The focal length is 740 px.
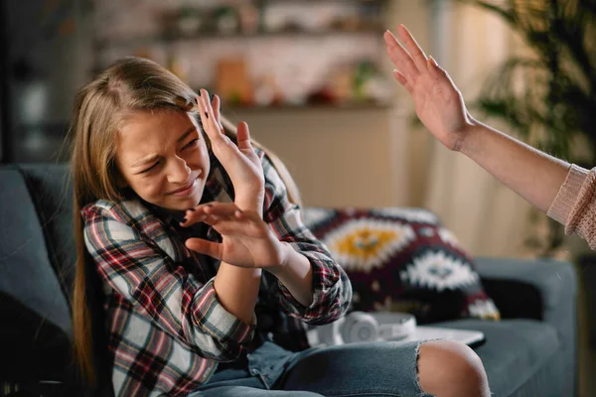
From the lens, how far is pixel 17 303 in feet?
4.50

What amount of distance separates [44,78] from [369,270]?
2861 millimetres

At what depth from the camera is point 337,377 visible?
1183 millimetres

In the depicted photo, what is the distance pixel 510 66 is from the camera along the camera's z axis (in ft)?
8.56

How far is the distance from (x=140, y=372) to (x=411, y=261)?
0.85 m

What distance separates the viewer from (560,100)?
7.76 ft

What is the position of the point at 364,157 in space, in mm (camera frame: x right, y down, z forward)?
(366, -228, 4098)

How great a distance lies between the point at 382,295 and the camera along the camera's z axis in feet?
6.07

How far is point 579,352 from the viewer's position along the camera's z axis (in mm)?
2984

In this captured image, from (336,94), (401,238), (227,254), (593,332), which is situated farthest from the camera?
(336,94)

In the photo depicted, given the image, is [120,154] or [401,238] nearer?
[120,154]

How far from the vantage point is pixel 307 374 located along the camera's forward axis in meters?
1.22

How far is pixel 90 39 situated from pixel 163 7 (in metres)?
0.46

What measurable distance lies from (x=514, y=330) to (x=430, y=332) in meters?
0.26

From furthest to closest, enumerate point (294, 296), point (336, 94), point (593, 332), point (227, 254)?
point (336, 94)
point (593, 332)
point (294, 296)
point (227, 254)

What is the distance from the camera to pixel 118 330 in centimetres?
131

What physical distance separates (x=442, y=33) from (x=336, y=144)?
83 centimetres

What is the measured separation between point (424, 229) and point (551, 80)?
754mm

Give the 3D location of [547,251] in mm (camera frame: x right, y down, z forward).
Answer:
(1127, 240, 3340)

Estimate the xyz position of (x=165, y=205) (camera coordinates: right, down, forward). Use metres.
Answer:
(-0.22, 0.01, 1.21)

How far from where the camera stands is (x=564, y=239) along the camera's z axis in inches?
142

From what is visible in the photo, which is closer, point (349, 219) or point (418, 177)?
point (349, 219)

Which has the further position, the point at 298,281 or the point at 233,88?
the point at 233,88
